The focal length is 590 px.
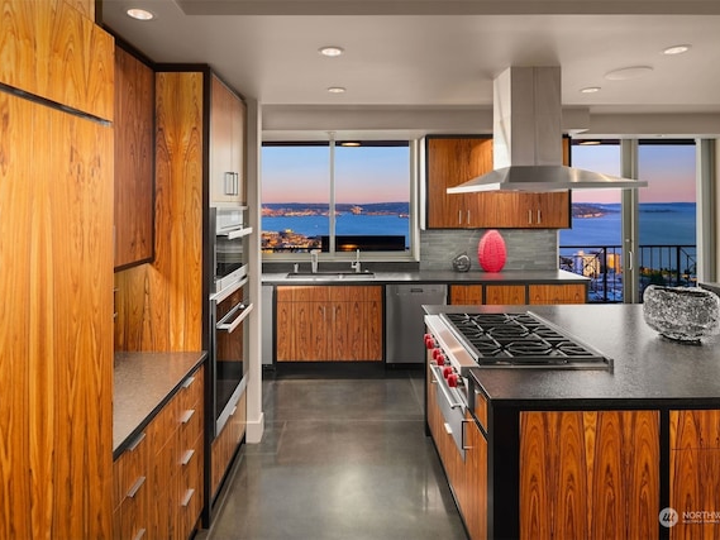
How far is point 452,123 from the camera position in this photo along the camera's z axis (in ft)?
16.9

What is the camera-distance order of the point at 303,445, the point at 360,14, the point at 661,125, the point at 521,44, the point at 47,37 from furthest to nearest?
the point at 661,125
the point at 303,445
the point at 521,44
the point at 360,14
the point at 47,37

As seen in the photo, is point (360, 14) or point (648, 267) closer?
point (360, 14)

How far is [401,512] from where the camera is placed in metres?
2.96

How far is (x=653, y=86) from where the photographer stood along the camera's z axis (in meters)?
3.77

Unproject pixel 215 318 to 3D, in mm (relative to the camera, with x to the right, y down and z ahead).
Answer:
(-712, 237, 2914)

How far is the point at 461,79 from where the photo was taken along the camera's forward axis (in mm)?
3489

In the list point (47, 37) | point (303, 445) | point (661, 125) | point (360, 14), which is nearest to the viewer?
point (47, 37)

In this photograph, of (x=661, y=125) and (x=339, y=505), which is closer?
(x=339, y=505)

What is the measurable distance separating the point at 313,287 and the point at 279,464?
230cm

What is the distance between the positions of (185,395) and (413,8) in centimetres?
185

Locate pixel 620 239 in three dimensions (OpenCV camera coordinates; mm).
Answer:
(2985, -348, 6859)

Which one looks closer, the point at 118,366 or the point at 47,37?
the point at 47,37

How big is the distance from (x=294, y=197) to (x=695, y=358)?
484cm

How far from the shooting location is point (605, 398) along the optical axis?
191cm

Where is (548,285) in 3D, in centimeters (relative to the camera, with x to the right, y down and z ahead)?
(179, 14, 567)

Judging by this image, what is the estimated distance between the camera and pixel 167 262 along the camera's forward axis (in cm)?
286

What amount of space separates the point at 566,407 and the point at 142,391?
1522 mm

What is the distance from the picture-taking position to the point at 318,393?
5.08 meters

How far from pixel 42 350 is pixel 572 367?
1846mm

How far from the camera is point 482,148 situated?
19.5ft

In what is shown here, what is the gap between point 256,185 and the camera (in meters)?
3.81

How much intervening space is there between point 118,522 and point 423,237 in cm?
496
